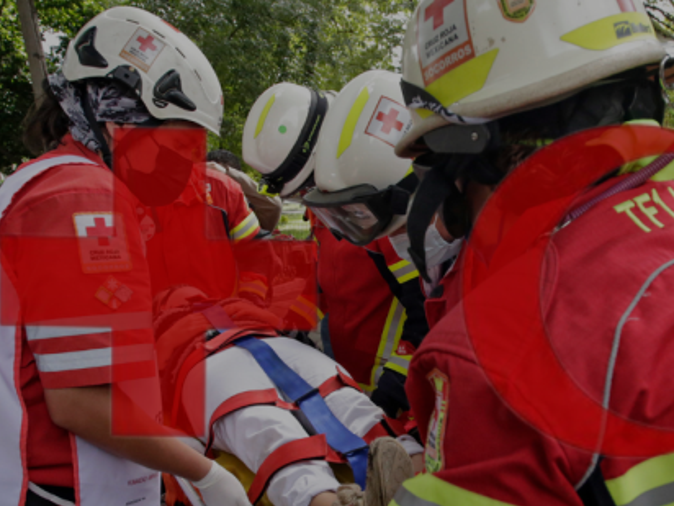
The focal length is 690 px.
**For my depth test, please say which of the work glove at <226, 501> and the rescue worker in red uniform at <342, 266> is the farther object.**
The rescue worker in red uniform.

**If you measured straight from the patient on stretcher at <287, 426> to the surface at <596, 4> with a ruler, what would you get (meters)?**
0.775 m.

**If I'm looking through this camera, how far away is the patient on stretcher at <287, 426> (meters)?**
1.125 m.

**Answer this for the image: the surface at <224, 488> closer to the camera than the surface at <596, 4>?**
No.

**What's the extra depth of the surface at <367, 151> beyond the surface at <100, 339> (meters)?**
0.495 m.

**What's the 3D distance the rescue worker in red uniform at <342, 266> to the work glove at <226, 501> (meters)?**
0.508 m.

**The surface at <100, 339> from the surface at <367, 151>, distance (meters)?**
0.631 m.

